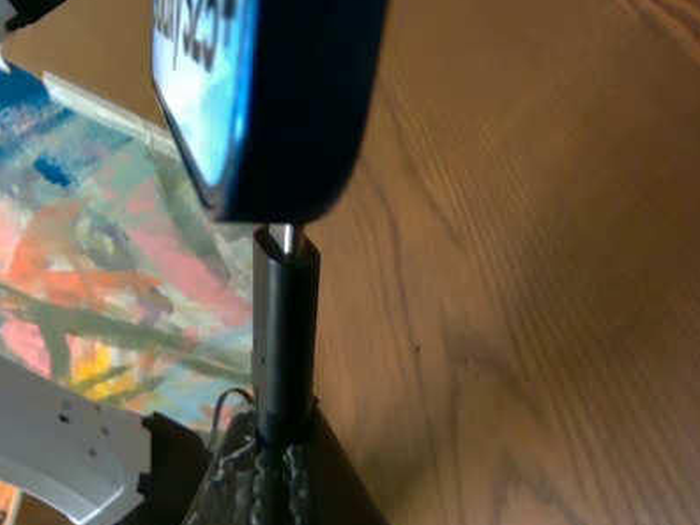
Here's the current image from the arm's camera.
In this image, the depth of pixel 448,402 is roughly 40.6 centimetres.
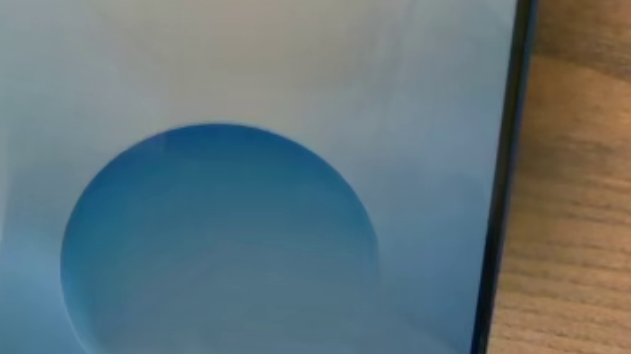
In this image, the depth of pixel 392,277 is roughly 7.9 centimetres.
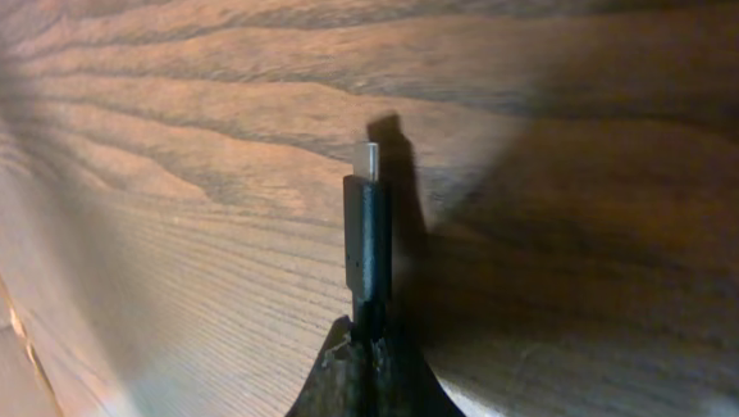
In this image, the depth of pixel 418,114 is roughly 7.2 centimetres.
